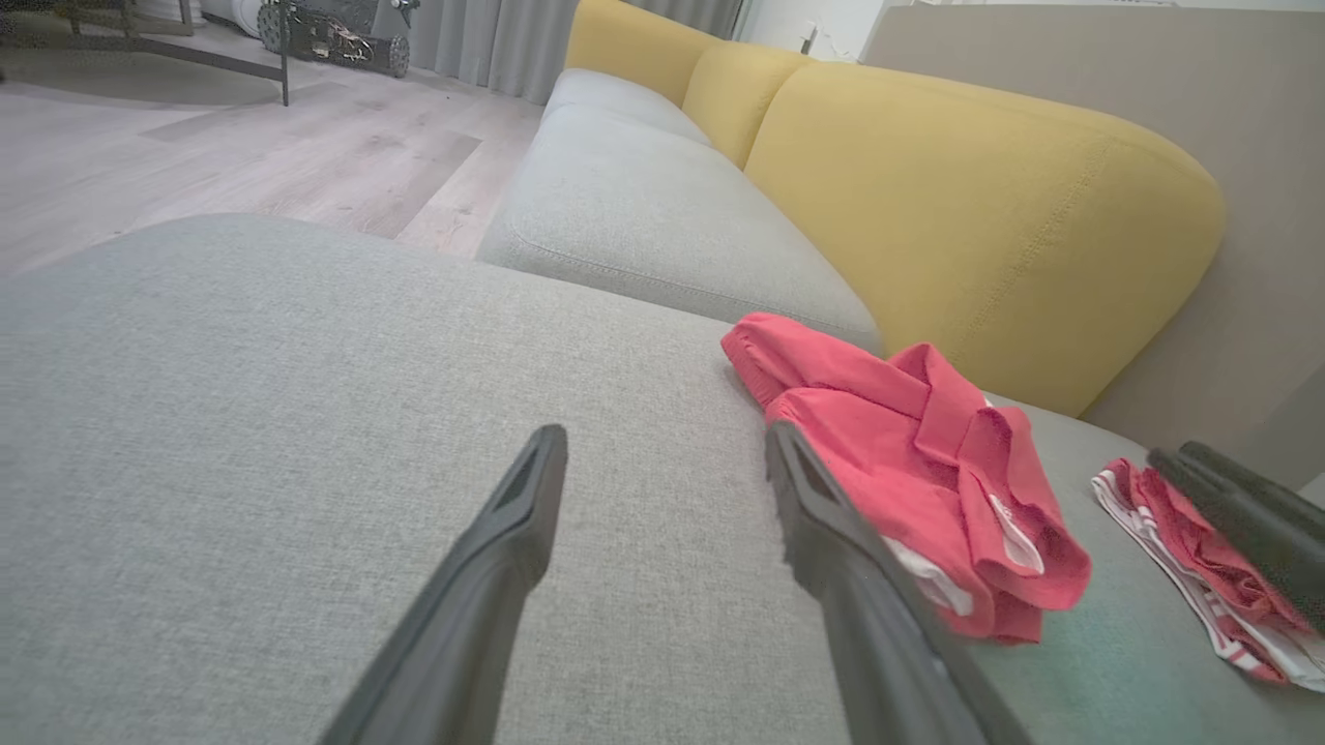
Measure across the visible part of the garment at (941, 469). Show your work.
Real size ~ 17.5 cm
Opposite edges: (820, 333), (1065, 608)
Size in the image = sqrt((1065 - 820)**2 + (608 - 333)**2) = 368 px
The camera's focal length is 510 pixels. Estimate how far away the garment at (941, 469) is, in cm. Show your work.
Depth = focal length * real size / size in the image = 510 * 17.5 / 368 = 24.3 cm
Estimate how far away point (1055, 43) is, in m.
0.946
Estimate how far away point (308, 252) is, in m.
0.348
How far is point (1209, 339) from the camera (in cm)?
63.9
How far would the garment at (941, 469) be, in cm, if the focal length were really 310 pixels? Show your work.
Depth = focal length * real size / size in the image = 310 * 17.5 / 368 = 14.7 cm
